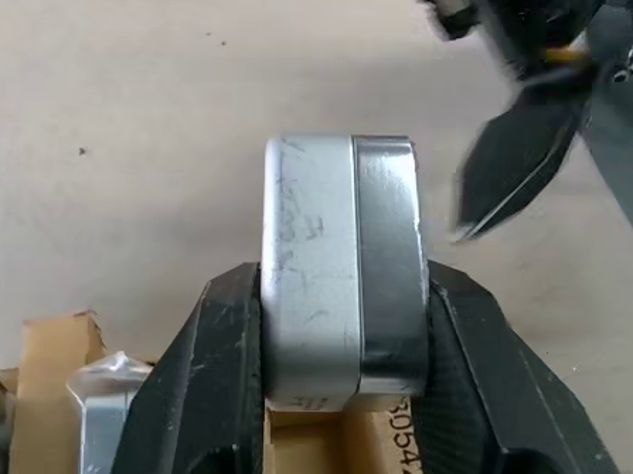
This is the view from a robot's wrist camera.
Q: Pixel (560, 71) is how far from the camera? Roughly is fine.
A: ~0.16 m
Q: Determine whether pixel (157, 425) is positioned at a distance of less than 0.1 m from the camera.
A: yes
Q: Pixel (560, 71) from pixel (483, 12), distance? Roughly is fine.
A: ~0.03 m
Q: distance camera pixel (242, 101)
Roughly is fine.
A: ~0.26 m
Q: I'd like to know how much farther pixel (483, 12) is than pixel (443, 341) from where the camera is. Roughly is fine.
A: ~0.08 m
Q: Camera-to-pixel (465, 20) range? Roughly is fine.
A: ~0.16 m
